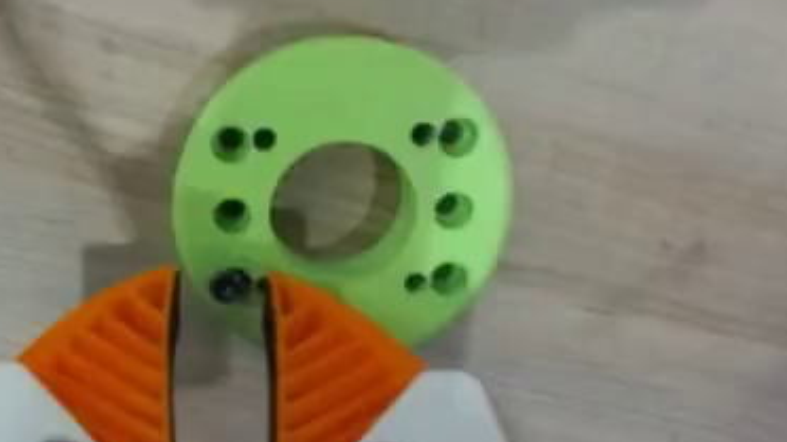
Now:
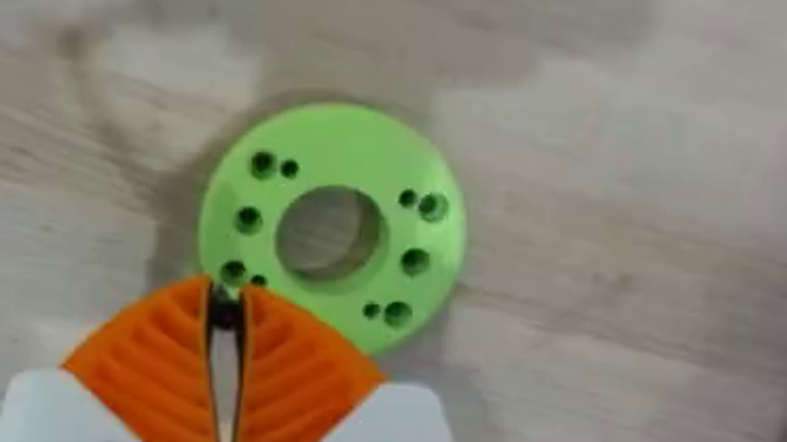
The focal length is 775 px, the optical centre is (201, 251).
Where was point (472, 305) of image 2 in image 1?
[513, 285]
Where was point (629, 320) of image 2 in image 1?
[704, 297]
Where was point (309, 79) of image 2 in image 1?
[300, 5]
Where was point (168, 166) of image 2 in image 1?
[124, 123]
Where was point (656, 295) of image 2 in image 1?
[739, 265]
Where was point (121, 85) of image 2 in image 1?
[61, 21]
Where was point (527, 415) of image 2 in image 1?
[578, 416]
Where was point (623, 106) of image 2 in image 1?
[701, 28]
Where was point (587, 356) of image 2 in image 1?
[652, 343]
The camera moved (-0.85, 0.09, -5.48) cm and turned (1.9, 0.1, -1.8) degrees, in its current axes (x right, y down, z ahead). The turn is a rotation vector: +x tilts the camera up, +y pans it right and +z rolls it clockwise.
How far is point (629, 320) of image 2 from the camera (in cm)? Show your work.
Match in image 1: (704, 297)
Lens distortion: small
Corrected for the turn = (704, 297) rotated by (-1.9, -0.1, 1.8) degrees = (701, 339)
Parallax in x = 701 - 629 = 72 px
Pixels from centre = 701 - 201 = 500 px
Depth = (focal length * move right - pixels from centre * move ahead) / parallax = (775 * (-0.85) - 500 * (-5.48)) / 72 = (-658.75 - (-2740)) / 72 = 2081.25 / 72 = 28.9 cm
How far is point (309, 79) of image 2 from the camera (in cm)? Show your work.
Match in image 1: (300, 5)
Lens distortion: small
Corrected for the turn = (300, 5) rotated by (-1.9, -0.1, 1.8) degrees = (305, 36)
Parallax in y = 36 - 79 = -43 px
Pixels from centre = 36 - 251 = -215 px
Depth = (focal length * move down - pixels from centre * move ahead) / parallax = (775 * 0.09 - (-215) * (-5.48)) / (-43) = (69.75 - 1178.2) / (-43) = -1108.45 / (-43) = 25.8 cm
